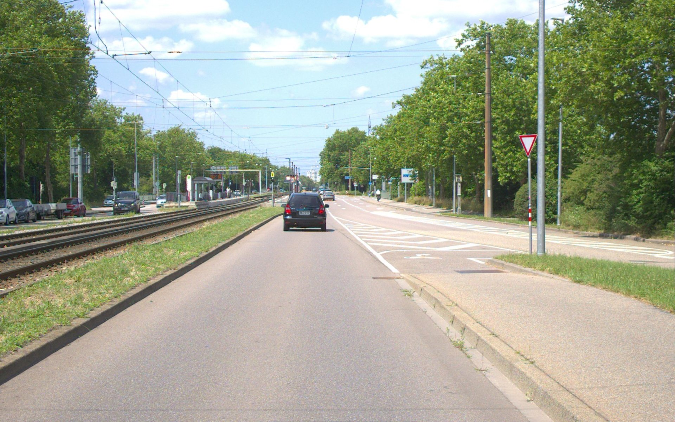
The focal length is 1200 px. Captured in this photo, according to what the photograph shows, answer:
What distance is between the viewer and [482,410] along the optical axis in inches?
330

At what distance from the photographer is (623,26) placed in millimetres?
42045

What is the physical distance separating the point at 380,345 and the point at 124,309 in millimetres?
4062

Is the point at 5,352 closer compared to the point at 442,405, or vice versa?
the point at 442,405

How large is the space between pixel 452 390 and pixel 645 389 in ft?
4.96

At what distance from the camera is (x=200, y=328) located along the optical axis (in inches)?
520

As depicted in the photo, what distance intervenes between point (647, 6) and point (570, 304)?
33.5 metres

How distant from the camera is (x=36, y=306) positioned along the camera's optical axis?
559 inches

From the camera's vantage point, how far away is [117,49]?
117 ft

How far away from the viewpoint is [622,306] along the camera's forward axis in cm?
1374

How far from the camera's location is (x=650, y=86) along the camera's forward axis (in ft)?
163

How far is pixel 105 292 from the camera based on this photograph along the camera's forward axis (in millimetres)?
15847

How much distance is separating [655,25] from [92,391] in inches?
1404

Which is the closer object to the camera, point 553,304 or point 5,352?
point 5,352

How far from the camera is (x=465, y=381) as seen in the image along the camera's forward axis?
9.75 m

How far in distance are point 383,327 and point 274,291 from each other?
4.82 metres

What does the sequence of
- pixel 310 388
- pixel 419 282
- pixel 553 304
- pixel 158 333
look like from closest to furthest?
pixel 310 388
pixel 158 333
pixel 553 304
pixel 419 282

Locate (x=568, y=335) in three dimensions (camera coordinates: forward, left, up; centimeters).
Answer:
(1143, -221, -121)

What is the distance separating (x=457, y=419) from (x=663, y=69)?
36.9m

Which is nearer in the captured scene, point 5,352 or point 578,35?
point 5,352

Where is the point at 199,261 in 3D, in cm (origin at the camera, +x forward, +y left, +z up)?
(2394, 269, -108)

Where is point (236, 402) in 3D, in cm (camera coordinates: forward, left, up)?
(865, 71, -140)

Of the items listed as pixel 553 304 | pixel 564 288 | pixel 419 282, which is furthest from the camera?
pixel 419 282
